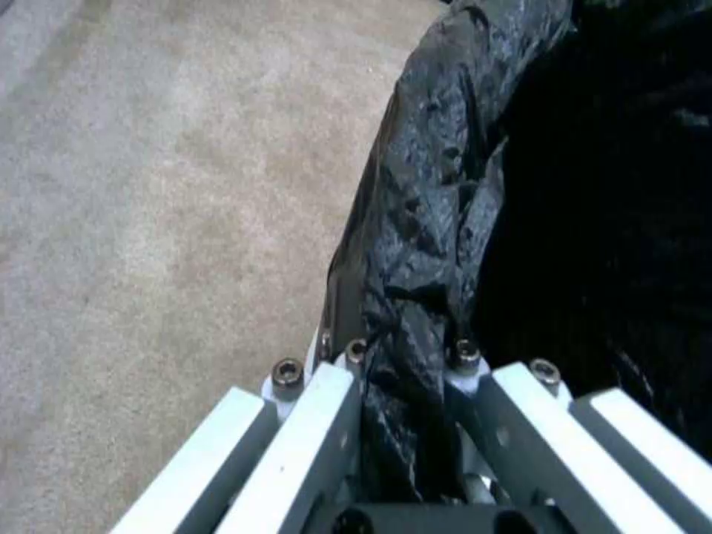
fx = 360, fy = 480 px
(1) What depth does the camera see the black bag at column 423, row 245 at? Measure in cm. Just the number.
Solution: 10.8
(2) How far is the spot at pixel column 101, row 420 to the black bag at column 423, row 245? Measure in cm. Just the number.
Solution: 38.6
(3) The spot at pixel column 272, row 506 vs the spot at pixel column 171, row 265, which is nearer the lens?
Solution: spot at pixel column 272, row 506
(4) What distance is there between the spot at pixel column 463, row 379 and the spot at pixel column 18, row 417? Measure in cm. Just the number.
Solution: 42.5
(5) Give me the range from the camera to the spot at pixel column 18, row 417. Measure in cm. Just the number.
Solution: 33.4
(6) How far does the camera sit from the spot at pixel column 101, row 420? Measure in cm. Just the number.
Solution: 35.4
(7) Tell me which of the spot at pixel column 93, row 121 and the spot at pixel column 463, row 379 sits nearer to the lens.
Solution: spot at pixel column 463, row 379
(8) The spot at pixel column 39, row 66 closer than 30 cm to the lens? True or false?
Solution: False
